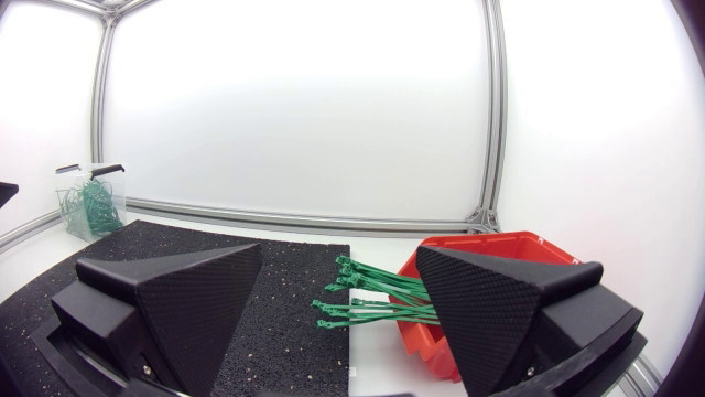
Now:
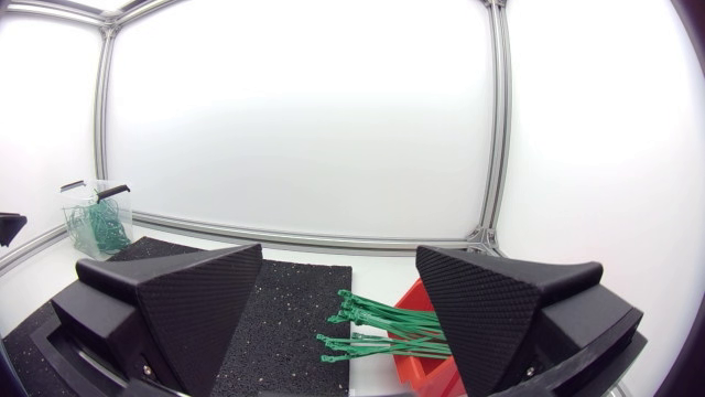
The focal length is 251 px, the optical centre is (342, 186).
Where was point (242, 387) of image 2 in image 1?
[229, 363]
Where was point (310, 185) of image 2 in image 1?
[306, 166]
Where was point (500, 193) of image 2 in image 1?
[499, 175]
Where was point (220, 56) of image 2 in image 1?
[221, 40]
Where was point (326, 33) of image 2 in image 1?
[325, 18]
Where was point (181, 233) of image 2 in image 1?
[174, 216]
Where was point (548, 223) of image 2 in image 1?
[548, 198]
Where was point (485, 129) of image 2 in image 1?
[481, 112]
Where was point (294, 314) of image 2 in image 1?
[289, 289]
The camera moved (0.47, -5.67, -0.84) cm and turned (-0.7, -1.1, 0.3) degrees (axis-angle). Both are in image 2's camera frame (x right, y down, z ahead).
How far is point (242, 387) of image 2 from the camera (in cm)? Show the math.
Same point in image 1: (229, 363)
Lens distortion: too large to triangulate
Estimated depth: about 21.3 cm
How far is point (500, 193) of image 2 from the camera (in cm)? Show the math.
Same point in image 1: (499, 175)
Lens distortion: too large to triangulate
Estimated depth: about 56.1 cm
